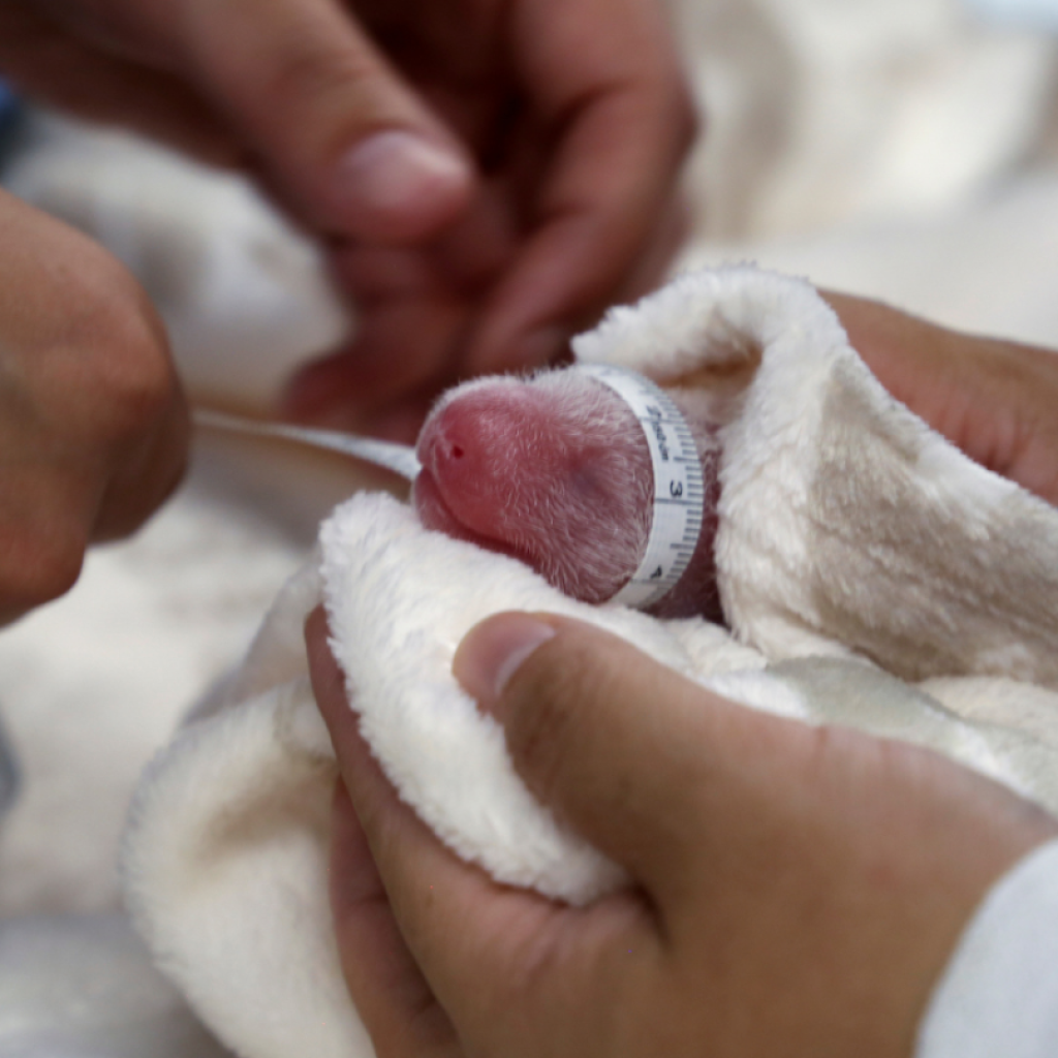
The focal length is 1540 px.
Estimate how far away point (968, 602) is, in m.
0.184
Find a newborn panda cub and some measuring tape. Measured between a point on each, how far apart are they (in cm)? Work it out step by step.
Newborn panda cub: pixel (561, 483), depth ≈ 18.2 cm
Measuring tape: pixel (666, 485), depth ≈ 18.3 cm
Offset across the image ≈ 1.3 cm
Depth offset = 18.3 − 18.2 = 0.1 cm
Distance = √(offset across the image² + depth offset²) = √(1.3² + 0.1²) = 1.3 cm
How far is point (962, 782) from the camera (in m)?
0.145
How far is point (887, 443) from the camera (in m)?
0.179
